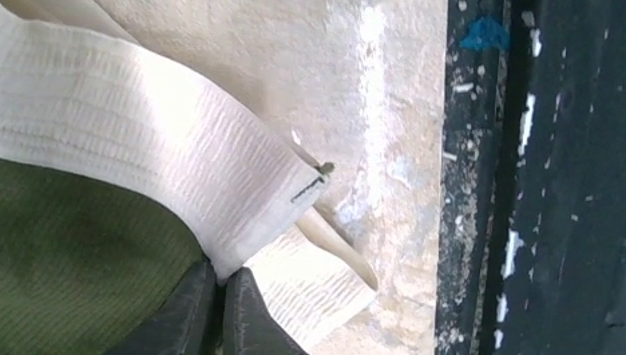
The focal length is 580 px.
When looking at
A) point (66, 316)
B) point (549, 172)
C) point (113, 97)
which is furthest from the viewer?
point (549, 172)

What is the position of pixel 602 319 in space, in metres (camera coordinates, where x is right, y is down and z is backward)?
(0.102, 0.051, -0.217)

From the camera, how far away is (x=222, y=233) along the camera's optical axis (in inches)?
5.39

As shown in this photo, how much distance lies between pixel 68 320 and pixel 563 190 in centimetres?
15.3

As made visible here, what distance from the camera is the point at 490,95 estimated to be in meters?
0.17

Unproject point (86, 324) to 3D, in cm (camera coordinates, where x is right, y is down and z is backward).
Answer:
(-6.5, 4.2, -15.9)

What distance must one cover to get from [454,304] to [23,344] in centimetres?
14.0

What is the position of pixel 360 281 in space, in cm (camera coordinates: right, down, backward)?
(1.4, 3.2, -17.8)

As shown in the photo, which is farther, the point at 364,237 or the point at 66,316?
the point at 364,237

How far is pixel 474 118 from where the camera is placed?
172 millimetres

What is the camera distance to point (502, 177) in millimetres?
183

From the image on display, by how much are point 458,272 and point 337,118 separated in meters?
0.07

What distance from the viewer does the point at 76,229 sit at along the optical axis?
150 mm

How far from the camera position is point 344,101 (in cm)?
16.0

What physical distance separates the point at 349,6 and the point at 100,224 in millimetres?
87

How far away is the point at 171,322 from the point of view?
0.326 feet

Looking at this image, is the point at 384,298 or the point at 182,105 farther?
the point at 384,298

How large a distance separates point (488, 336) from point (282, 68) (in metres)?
0.13

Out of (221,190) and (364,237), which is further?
(364,237)

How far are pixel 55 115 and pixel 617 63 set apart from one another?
0.494 feet

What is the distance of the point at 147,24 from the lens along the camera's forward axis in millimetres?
138

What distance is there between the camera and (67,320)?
157 millimetres

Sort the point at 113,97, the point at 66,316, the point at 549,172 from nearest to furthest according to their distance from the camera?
the point at 113,97 < the point at 66,316 < the point at 549,172
